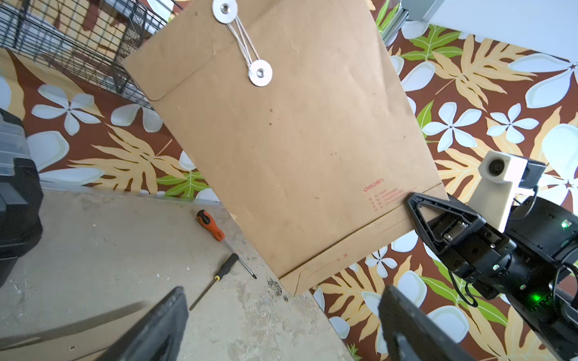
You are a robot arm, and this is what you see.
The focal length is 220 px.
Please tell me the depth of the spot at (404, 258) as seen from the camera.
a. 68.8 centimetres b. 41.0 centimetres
a
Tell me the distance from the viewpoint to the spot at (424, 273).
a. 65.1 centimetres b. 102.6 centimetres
a
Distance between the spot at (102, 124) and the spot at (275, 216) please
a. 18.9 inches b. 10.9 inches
a
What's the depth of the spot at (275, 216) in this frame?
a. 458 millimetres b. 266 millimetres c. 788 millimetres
b
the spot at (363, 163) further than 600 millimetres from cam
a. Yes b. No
b
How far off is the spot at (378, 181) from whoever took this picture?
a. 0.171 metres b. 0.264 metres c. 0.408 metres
b
